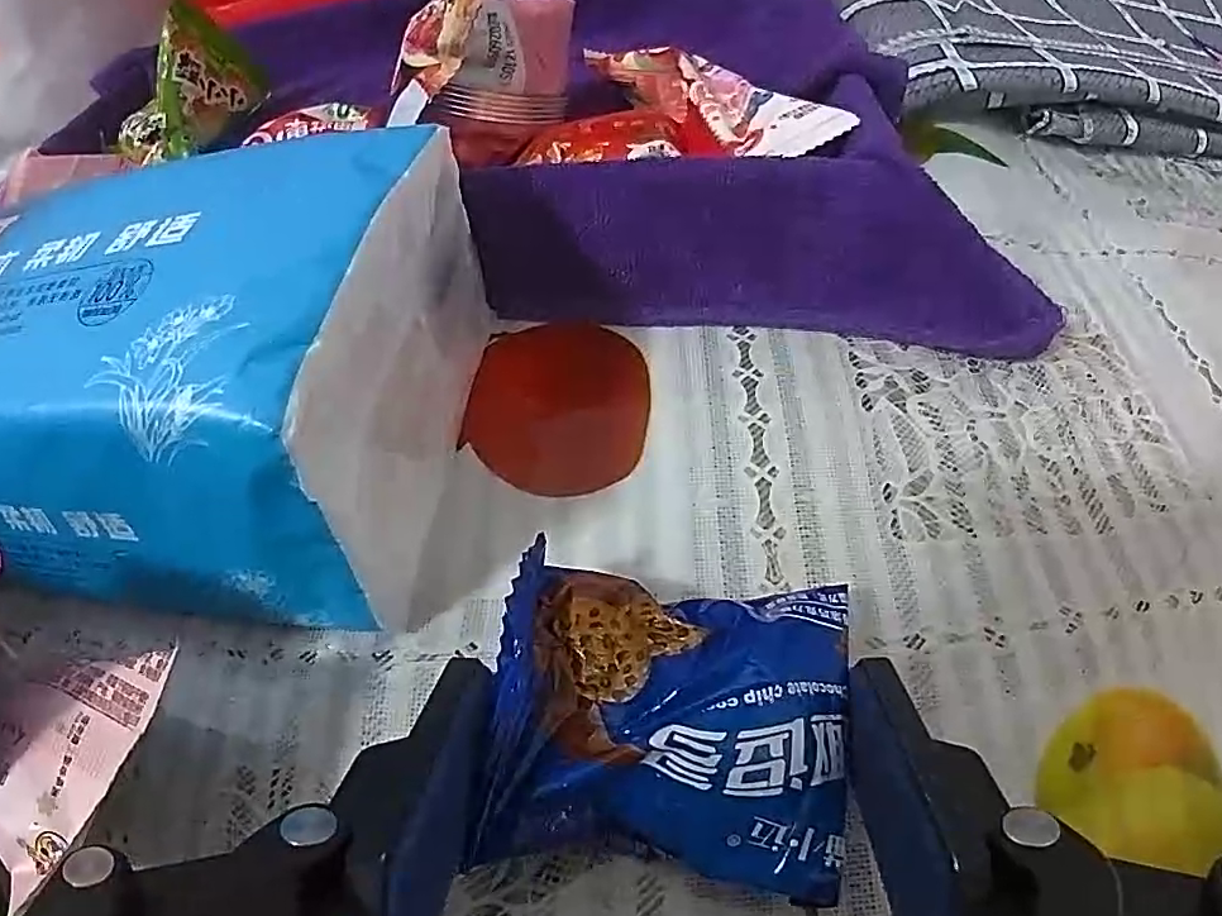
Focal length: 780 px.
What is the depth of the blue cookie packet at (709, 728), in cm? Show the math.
True size ≈ 5.1 cm
Opposite edges: (495, 700), (846, 746)
Size in the image = sqrt((846 - 495)^2 + (746 - 700)^2) = 354 px
Distance = focal length * true size / size in the image = 780 * 5.1 / 354 = 11.2 cm
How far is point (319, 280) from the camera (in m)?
0.108
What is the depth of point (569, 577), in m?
0.120
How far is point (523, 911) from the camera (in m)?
0.102
